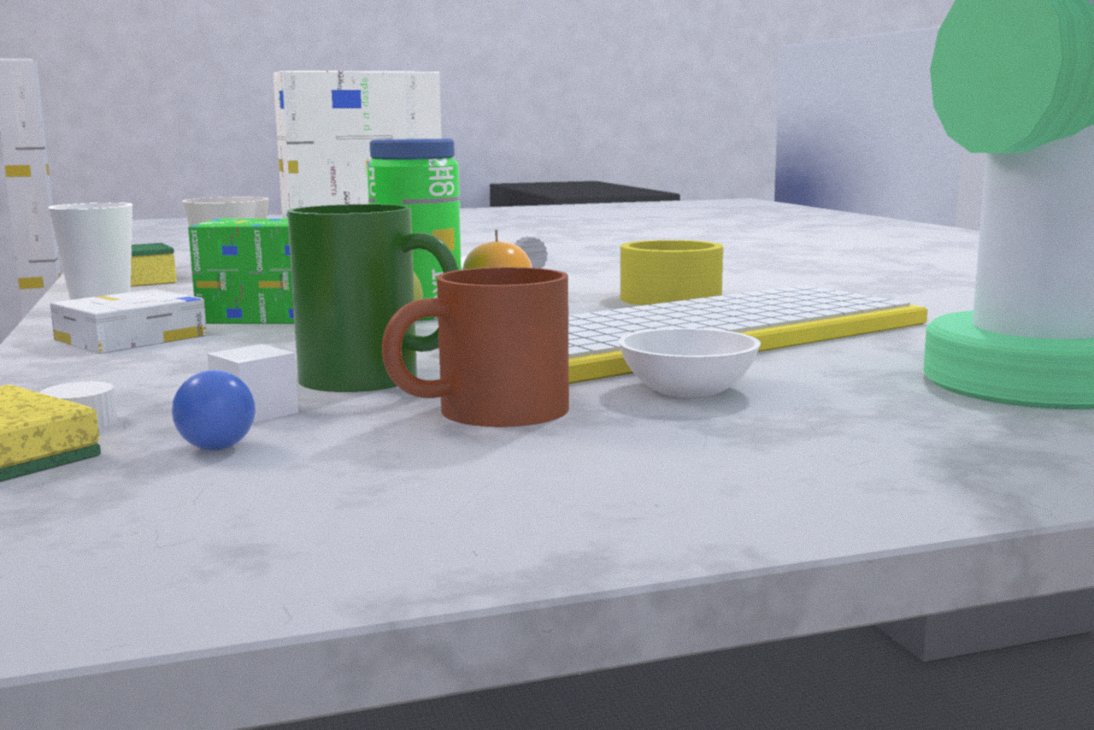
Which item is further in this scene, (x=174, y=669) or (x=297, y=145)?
(x=297, y=145)

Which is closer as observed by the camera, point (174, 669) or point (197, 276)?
point (174, 669)

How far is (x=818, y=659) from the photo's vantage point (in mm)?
2234

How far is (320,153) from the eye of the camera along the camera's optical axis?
44.62 inches

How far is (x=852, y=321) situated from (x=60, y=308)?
58.1cm

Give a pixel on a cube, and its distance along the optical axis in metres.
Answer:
(262,377), 0.589 metres

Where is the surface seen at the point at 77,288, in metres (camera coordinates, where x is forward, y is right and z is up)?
(0.926, -0.401, 0.065)

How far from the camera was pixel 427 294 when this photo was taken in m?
0.869

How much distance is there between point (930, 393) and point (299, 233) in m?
0.383

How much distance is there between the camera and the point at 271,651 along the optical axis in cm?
34.2

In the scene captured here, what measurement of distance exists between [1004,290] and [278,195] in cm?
329.8

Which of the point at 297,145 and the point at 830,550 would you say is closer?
the point at 830,550

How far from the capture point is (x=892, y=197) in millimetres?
2192

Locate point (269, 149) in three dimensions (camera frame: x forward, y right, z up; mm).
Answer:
(3622, -927, 721)

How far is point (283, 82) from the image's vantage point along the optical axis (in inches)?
43.49

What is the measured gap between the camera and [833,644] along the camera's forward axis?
2.298m

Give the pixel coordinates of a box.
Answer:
(127, 320)

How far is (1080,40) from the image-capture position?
0.557 m

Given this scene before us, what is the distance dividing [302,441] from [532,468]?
0.127 metres
